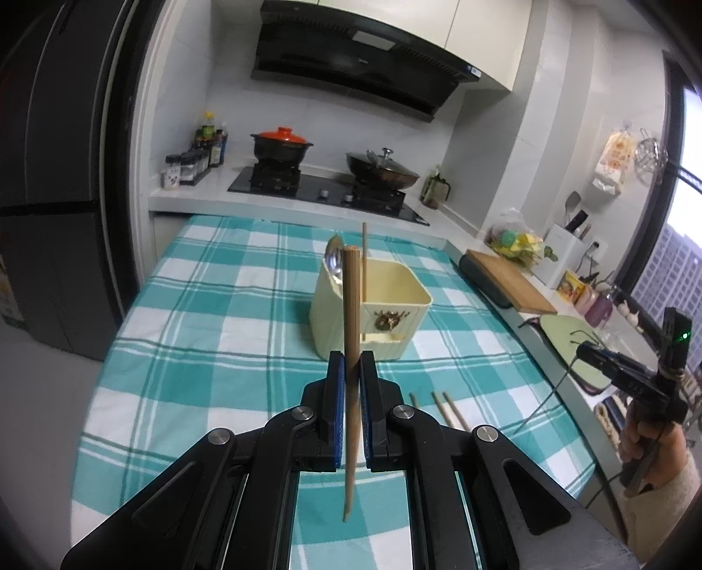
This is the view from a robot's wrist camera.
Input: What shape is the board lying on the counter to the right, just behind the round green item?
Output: Flat and rectangular
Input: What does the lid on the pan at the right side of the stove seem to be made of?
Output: Glass with a metal rim
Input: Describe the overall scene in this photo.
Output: This is a kitchen with a table covered by a teal and white checked cloth in front of a counter and stove. A black gripper holds a wooden stick near a cream container on the table. At the right, someone's hand holds another black device, beside a counter crowded with kitchen items and a window.
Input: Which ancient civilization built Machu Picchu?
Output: The Inca civilization built Machu Picchu in the 15th century.
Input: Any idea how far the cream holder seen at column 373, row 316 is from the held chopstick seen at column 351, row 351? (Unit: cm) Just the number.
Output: 27.0
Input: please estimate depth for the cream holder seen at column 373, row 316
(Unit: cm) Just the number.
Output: 37.2
